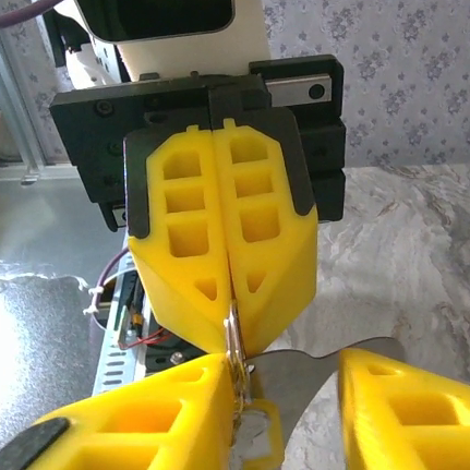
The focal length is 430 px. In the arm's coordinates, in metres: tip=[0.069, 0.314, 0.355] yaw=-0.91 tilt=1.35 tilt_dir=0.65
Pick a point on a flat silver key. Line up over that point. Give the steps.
Flat silver key: pixel (297, 369)
Going straight down, the gripper lands at: (282, 415)
Offset right in the picture ≈ 0.004 m
Offset up in the picture ≈ 0.013 m
Picture right, in the arm's axes = (cos(yaw), sin(yaw)) = (cos(-0.91), sin(-0.91)) = (0.614, -0.790)
Picture up, in the arm's axes = (-sin(yaw), cos(yaw)) = (0.790, 0.614)
Move = offset right × picture right + offset up × picture up = 0.004 × (0.614, -0.790) + 0.013 × (0.790, 0.614) = (0.013, 0.005) m
New position = tip + move = (0.069, 0.314) + (0.013, 0.005) = (0.082, 0.319) m
Distance to move = √(0.013² + 0.005²) = 0.014 m
Already lined up (within 0.02 m)? 0.014 < 0.02, so yes
